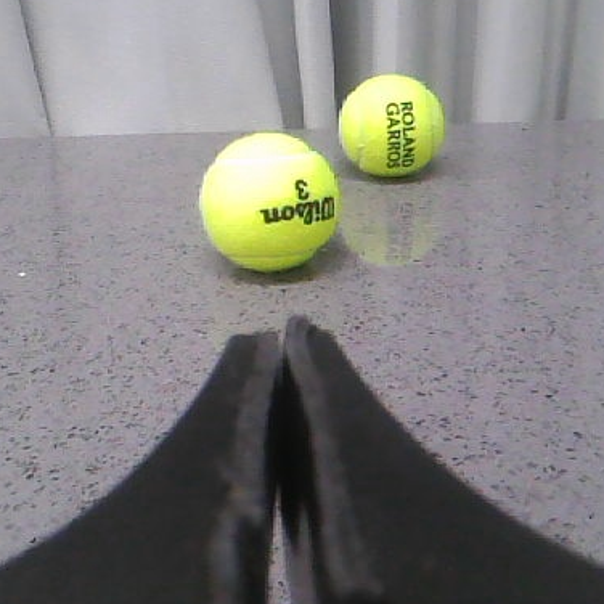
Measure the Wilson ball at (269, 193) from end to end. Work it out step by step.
Physical size ≈ 6.5 cm
Opposite edges: (269, 132), (269, 272)
Size in the image = 272 − 132 = 140 px
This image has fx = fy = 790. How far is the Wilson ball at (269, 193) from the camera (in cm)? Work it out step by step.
Depth = focal length × physical size / size in the image = 790 × 6.5 / 140 = 36.7 cm
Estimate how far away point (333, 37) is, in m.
0.62
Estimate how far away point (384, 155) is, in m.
0.48
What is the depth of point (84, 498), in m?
0.24
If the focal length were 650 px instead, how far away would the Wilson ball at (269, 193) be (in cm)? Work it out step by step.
Depth = focal length × physical size / size in the image = 650 × 6.5 / 140 = 30.2 cm
